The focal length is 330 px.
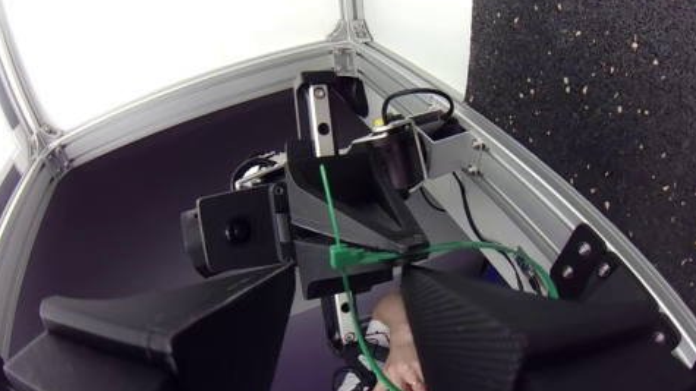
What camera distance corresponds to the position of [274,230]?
18.6 cm

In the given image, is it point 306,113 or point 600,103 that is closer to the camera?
point 306,113

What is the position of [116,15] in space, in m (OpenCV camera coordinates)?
(-0.455, -0.347, 0.462)

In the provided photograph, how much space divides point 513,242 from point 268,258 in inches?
14.41

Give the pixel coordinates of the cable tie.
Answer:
[333, 220]

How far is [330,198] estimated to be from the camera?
0.129 m

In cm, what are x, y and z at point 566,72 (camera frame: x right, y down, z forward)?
(19.9, -11.1, 24.1)

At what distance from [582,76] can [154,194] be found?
6.211ft

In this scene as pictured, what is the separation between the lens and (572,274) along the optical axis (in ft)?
0.886

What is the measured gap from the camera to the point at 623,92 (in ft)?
0.623

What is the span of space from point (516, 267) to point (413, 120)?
9.74 inches

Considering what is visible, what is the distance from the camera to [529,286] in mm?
391

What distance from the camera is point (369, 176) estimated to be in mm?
162

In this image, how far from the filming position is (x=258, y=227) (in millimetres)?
184

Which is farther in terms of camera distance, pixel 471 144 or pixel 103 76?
pixel 103 76

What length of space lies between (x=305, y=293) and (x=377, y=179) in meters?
0.065

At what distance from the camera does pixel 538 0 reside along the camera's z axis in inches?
9.14
